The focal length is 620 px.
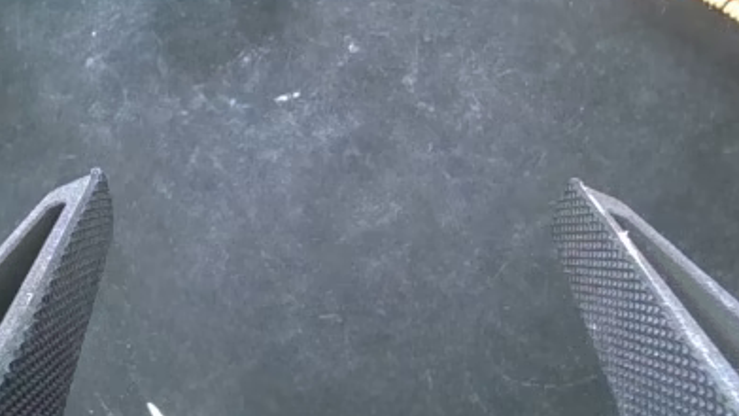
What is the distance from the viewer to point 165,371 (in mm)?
239

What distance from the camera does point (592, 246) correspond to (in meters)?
0.122

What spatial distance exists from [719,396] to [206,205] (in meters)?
0.209

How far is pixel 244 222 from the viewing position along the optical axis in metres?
0.254

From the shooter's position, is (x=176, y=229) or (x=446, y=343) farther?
(x=176, y=229)

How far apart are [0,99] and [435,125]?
216mm

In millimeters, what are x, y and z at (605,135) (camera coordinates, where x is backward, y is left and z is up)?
(-248, -89, 27)

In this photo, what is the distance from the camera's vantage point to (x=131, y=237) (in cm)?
25.9

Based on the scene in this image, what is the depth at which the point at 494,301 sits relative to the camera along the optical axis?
0.233 metres

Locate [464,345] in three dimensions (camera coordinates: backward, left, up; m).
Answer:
(-0.230, -0.034, -0.050)

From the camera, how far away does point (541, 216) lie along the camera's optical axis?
0.790 ft

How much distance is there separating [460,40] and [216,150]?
4.50 inches

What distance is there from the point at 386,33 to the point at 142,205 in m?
0.131

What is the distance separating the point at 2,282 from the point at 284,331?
15.3 centimetres

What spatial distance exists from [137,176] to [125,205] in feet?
0.046

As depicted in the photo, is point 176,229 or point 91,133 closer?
point 176,229

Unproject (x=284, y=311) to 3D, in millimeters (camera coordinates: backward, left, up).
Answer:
(-241, 34, -41)

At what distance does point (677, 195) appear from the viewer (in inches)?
9.35

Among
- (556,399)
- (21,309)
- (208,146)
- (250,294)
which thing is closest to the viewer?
(21,309)

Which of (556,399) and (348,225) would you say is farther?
(348,225)

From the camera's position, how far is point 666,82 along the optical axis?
251mm

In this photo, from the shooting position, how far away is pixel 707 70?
9.85 inches

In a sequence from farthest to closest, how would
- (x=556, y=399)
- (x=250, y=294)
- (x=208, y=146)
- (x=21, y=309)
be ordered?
(x=208, y=146), (x=250, y=294), (x=556, y=399), (x=21, y=309)
